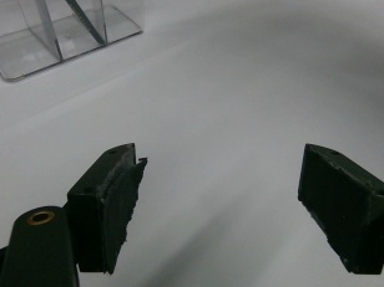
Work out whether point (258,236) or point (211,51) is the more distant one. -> point (211,51)
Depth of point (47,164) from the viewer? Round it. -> 0.17 meters
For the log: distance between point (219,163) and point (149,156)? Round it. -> 0.05 meters
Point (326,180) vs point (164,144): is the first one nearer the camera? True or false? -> true
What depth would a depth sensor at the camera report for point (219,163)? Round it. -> 0.19 meters
